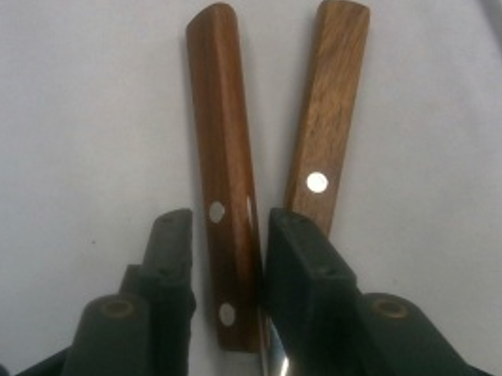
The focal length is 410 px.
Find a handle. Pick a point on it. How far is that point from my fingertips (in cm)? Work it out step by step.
Where the fingertips would meet: at (226, 237), depth ≈ 11.2 cm
Handle: at (212, 29), depth ≈ 11.9 cm
Forward = object depth - fingertip depth = 11.9 - 11.2 = 0.7 cm
Right of the fingertips ≈ -0.3 cm
Down from the fingertips ≈ -6.0 cm
Straight-line distance = √(forward² + right² + down²) = √(0.7² + (-0.3)² + (-6.0)²) = 6.0 cm
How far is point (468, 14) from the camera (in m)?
0.139
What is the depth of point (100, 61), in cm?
13.0
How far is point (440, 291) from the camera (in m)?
0.126
